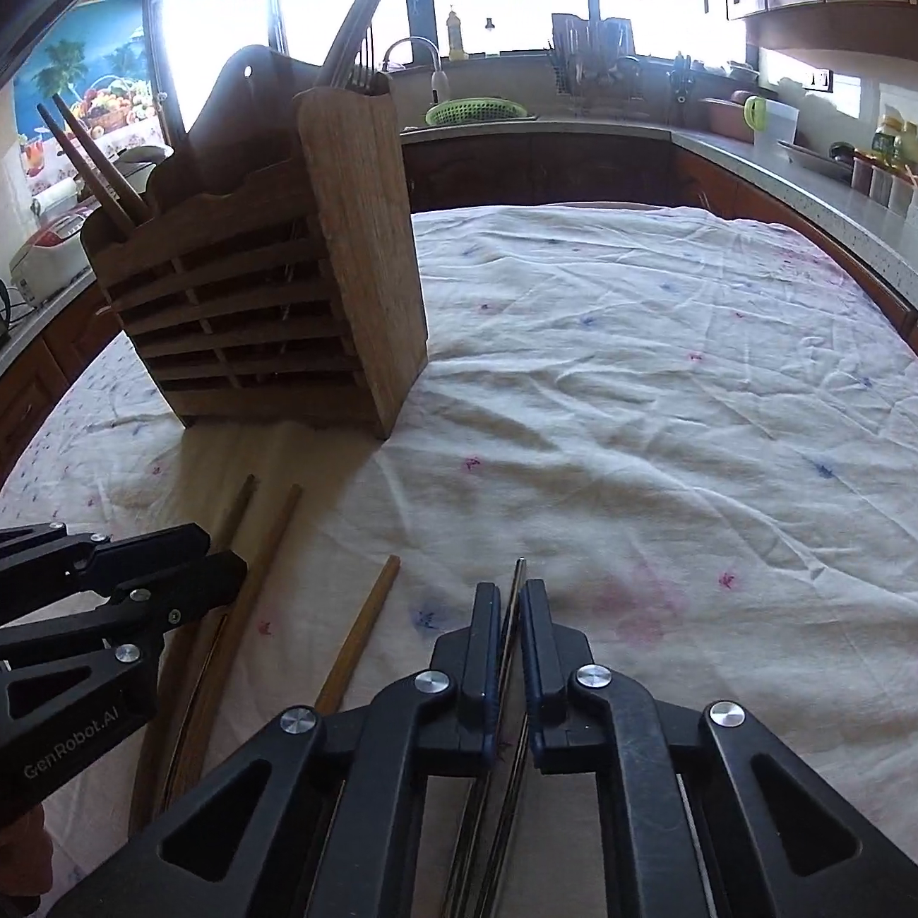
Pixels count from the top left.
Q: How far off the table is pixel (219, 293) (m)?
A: 0.073 metres
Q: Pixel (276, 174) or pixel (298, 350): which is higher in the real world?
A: pixel (276, 174)
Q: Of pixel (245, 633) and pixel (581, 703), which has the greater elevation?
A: pixel (581, 703)
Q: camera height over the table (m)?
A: 0.122 metres
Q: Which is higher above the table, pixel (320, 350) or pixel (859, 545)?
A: pixel (320, 350)
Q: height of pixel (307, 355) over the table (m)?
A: 0.040 metres
